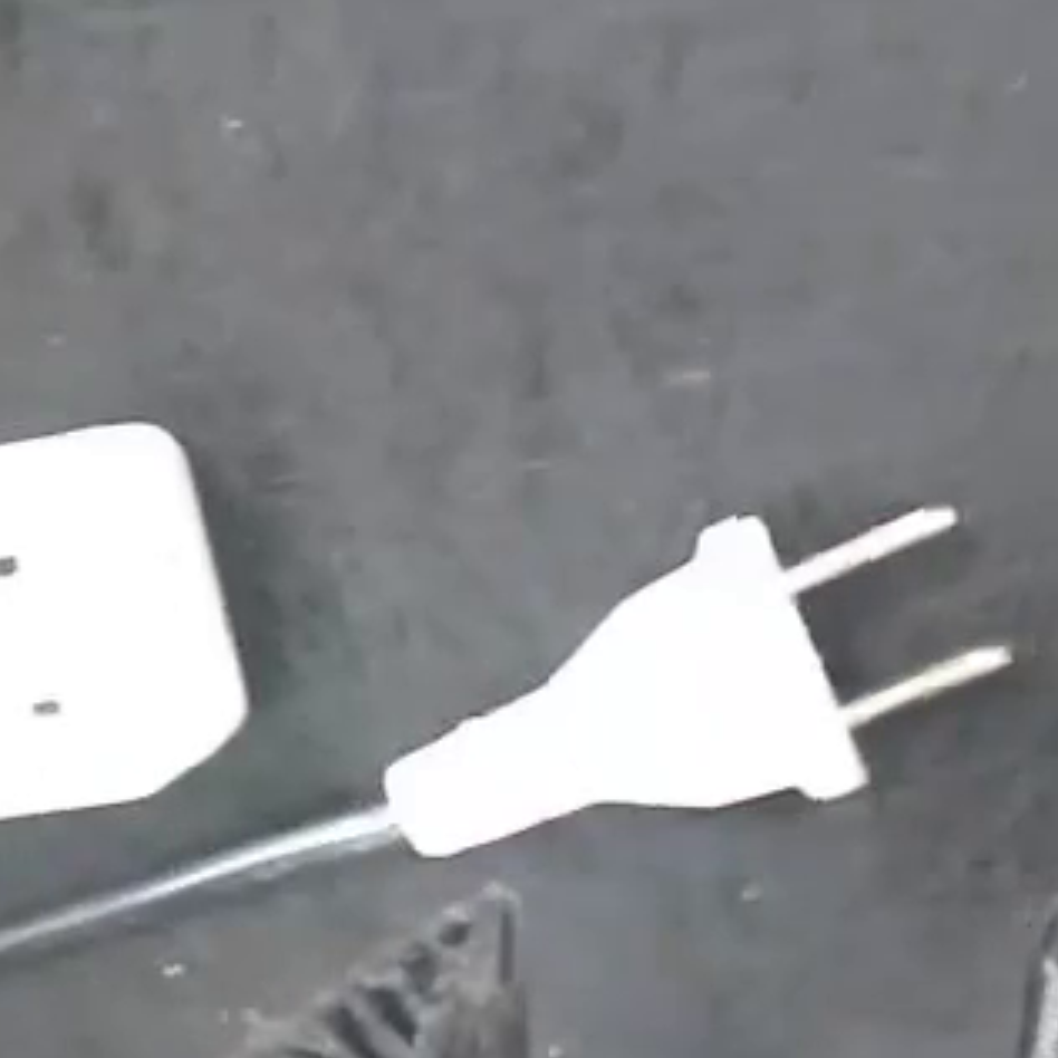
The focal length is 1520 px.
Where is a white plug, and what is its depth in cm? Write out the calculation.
Location: (698, 701)
Opposite edges: (676, 567), (711, 805)
Apparent size = √((711 − 676)² + (805 − 567)²) = 241 px
Real size ≈ 2.1 cm
Depth = focal length × real size / apparent size = 1520 × 2.1 / 241 = 13.2 cm
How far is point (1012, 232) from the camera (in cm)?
12.5
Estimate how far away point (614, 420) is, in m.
0.132
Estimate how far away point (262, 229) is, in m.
0.130
